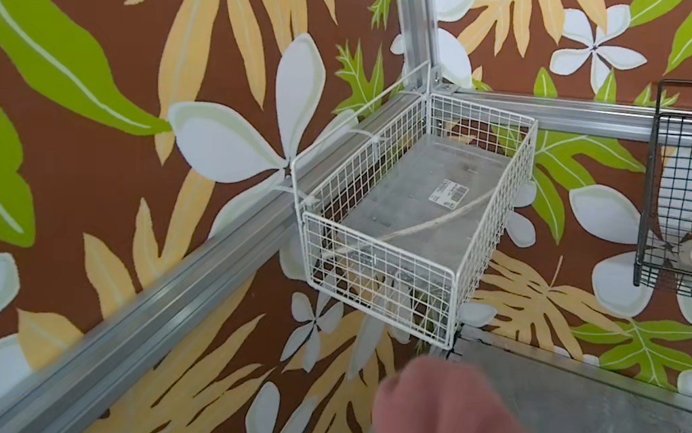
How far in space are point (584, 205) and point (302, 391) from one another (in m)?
0.398

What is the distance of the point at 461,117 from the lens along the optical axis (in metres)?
0.559

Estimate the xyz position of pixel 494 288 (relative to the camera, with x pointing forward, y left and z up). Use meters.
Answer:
(0.737, -0.246, -0.108)

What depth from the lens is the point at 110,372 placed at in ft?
1.059

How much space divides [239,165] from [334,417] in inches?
13.47

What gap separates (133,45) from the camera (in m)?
0.305

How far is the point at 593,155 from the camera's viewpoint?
517 mm

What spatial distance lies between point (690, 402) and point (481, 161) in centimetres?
44.9

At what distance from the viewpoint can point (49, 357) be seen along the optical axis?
31.5cm

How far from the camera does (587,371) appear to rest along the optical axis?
26.24 inches

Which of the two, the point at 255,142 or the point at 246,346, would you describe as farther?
the point at 246,346

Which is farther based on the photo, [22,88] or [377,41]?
[377,41]

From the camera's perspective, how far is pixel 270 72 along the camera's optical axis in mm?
397

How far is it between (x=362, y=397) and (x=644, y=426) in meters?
0.378

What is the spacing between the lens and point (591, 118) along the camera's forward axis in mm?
469

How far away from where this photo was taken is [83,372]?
0.311 m

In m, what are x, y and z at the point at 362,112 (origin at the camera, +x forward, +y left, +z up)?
(0.517, -0.021, 0.112)

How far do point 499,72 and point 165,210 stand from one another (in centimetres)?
39.7

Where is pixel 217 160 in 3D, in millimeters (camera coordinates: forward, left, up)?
(375, 93, 43)

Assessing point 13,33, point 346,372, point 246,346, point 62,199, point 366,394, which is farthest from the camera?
point 366,394

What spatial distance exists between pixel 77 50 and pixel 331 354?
0.392 metres

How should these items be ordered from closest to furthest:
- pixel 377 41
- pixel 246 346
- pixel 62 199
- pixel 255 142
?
pixel 62 199
pixel 255 142
pixel 246 346
pixel 377 41
